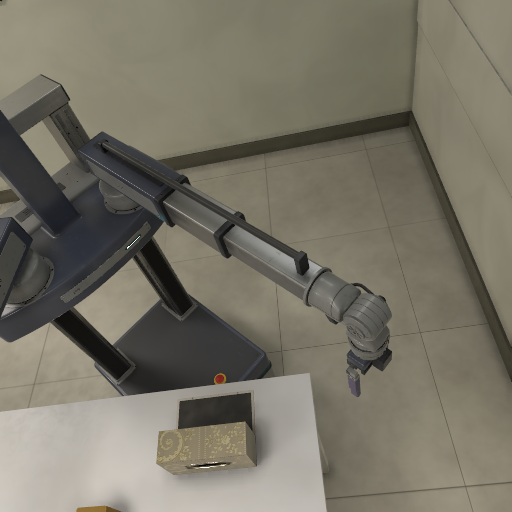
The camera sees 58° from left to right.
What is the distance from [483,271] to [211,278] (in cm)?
125.9

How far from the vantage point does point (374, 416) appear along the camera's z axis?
180.7cm

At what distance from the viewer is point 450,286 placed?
6.801 ft

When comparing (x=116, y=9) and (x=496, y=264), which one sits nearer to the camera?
(x=496, y=264)

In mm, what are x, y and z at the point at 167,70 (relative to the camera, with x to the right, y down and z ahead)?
(-463, -970, 2420)

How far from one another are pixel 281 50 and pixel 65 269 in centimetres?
175.3

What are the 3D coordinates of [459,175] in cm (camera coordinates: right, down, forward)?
(89.6, -35.5, 203.8)

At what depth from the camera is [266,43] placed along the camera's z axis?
7.644 ft

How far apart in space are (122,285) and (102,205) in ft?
4.29

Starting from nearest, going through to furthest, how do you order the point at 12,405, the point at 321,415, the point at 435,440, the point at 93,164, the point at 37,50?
the point at 93,164 < the point at 435,440 < the point at 321,415 < the point at 12,405 < the point at 37,50

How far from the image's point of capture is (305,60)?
7.910ft

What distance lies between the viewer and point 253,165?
2.83 m

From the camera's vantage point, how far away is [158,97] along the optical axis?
2.54 m

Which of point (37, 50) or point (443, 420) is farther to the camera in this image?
point (37, 50)

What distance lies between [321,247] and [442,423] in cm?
97.9

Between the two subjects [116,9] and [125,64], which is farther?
[125,64]

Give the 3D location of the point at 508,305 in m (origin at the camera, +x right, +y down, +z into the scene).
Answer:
(0.941, 0.184, 1.725)

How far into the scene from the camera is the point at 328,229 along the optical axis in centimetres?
240.9

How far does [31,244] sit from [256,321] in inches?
46.63

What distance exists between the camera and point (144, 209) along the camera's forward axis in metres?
1.19

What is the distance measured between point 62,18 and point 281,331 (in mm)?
1796

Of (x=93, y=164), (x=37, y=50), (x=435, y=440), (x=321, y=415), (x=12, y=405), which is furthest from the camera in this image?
(x=37, y=50)

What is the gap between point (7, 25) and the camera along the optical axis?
220.3cm
